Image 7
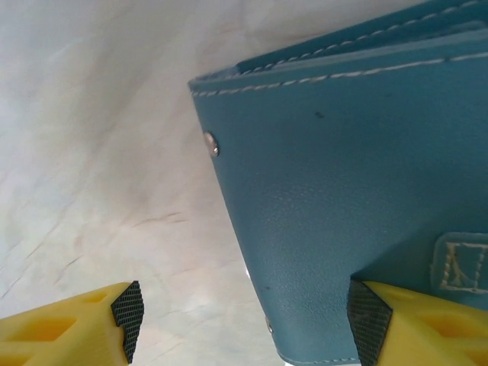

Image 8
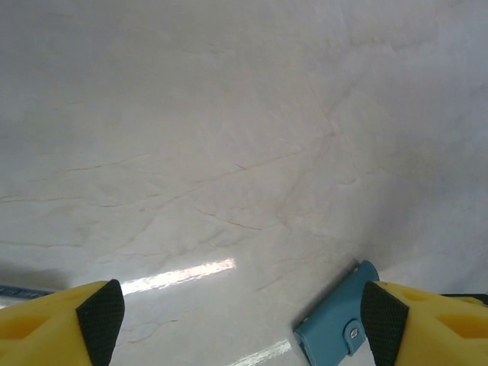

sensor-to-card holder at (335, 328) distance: 279 mm
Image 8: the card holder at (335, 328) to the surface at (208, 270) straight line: 151 mm
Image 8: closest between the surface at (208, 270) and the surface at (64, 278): the surface at (64, 278)
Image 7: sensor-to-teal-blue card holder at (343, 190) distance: 75 mm
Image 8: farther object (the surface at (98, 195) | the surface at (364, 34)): the surface at (364, 34)
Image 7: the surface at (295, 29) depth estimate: 71 mm
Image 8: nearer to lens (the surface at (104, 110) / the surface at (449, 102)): the surface at (104, 110)
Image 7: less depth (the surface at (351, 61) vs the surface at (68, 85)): the surface at (351, 61)
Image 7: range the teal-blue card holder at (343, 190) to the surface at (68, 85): 87 mm
